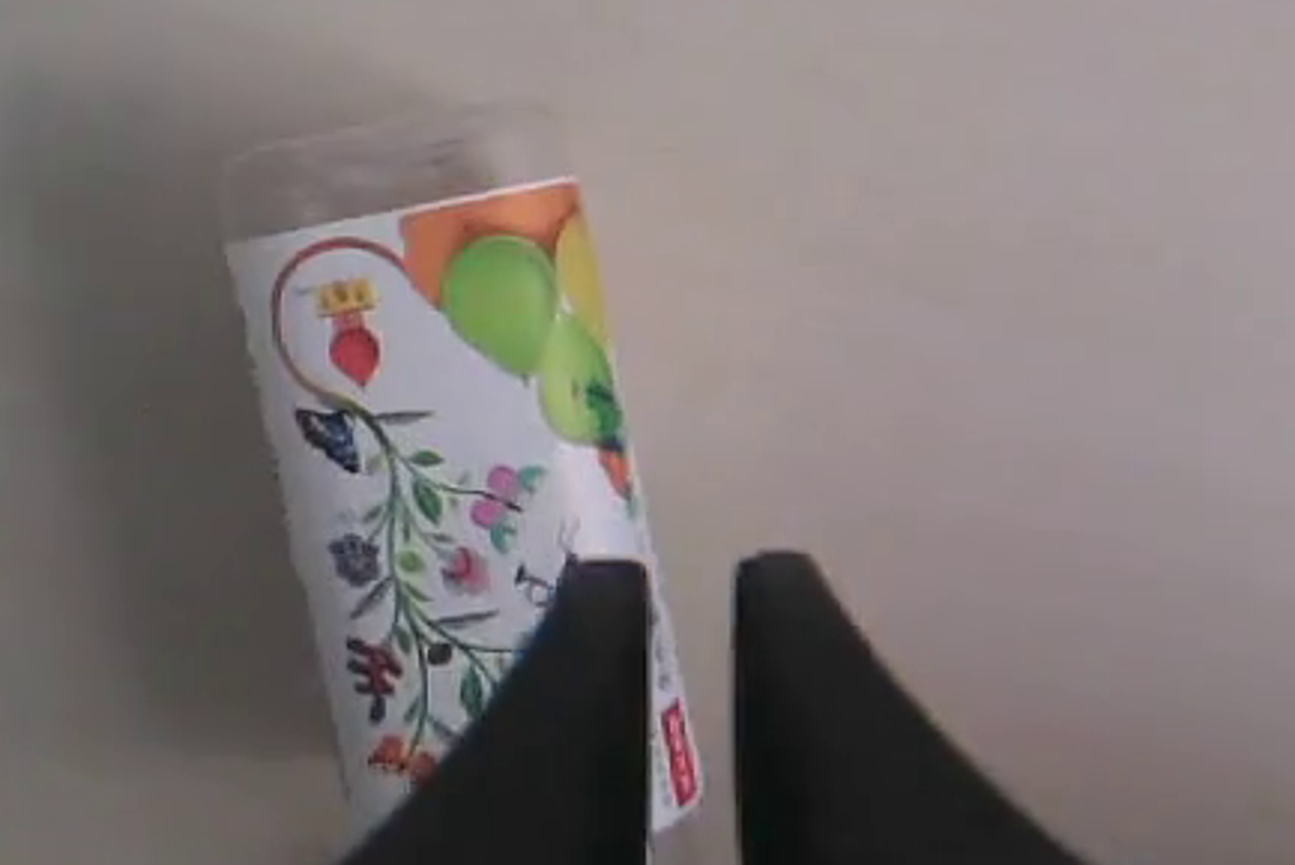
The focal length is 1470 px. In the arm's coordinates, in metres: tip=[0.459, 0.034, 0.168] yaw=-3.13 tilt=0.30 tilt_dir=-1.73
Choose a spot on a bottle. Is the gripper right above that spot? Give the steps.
Bottle: pixel (417, 276)
Spot straight below the gripper: (626, 398)
Gap right in the image ≈ -0.035 m
Gap up in the image ≈ 0.021 m
Image right, in the arm's axes = (cos(yaw), sin(yaw)) = (cos(-3.13), sin(-3.13)) = (-1.000, -0.012)
Image up, in the arm's axes = (-sin(yaw), cos(yaw)) = (0.012, -1.000)
Move = gap right · image right + gap up · image up = -0.035 · (-1.000, -0.012) + 0.021 · (0.012, -1.000) = (0.035, -0.021) m
New position = tip + move = (0.459, 0.034) + (0.035, -0.021) = (0.494, 0.013) m
Length of the move = √(0.035² + (-0.021)²) = 0.041 m
Lined up (within 0.02 m)? 0.041 ≥ 0.02, so no
